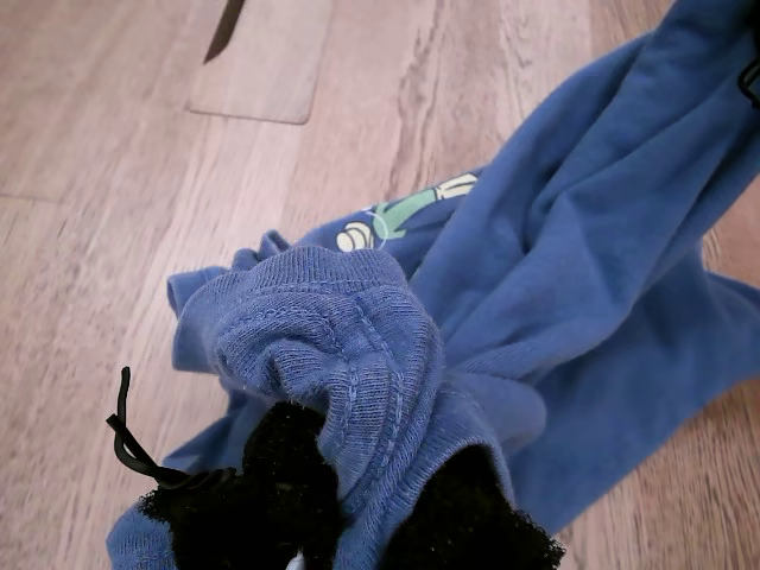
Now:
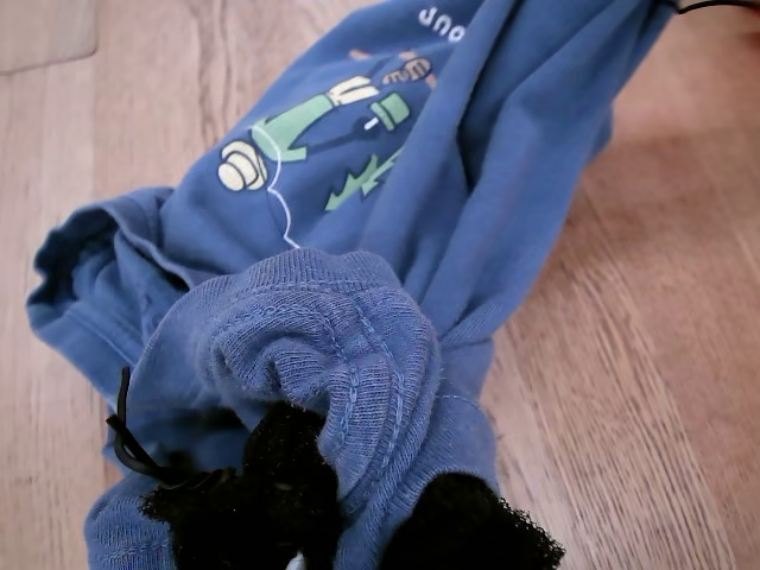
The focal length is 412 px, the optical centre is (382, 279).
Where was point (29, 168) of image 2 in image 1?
[221, 210]
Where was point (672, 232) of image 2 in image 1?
out of view
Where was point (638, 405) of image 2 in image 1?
out of view
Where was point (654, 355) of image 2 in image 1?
out of view
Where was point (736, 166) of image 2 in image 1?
out of view
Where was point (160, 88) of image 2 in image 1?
[353, 173]
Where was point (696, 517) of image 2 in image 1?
out of view
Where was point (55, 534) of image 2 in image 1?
out of view
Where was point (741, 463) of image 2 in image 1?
out of view
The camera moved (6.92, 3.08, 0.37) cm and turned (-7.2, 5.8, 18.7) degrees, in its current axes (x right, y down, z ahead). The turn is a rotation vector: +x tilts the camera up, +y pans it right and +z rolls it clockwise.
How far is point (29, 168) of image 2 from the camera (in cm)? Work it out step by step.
Match in image 1: (221, 210)
Lens distortion: small
Corrected for the turn = (221, 210) rotated by (7.2, -5.8, -18.7) degrees = (144, 219)
Parallax in x = 144 - 29 = 115 px
Pixels from centre = 144 - 382 = -238 px
Depth = (focal length * move right - pixels from centre * move ahead) / parallax = (412 * 6.92 - (-238) * 0.37) / 115 = (2851.04 - (-88.06)) / 115 = 2939.1 / 115 = 25.6 cm
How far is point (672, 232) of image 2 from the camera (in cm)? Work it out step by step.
Match in image 1: out of view, so can't triangulate
Estimated depth ≈ 22.3 cm
